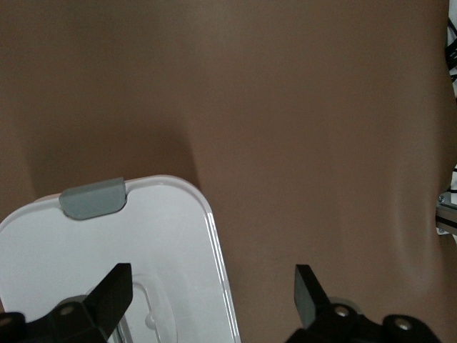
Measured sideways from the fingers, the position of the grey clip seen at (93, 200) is 13 centimeters to the left.
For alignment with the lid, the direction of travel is left.
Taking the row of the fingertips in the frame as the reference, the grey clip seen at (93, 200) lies above it.
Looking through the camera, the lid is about 30 centimeters away.
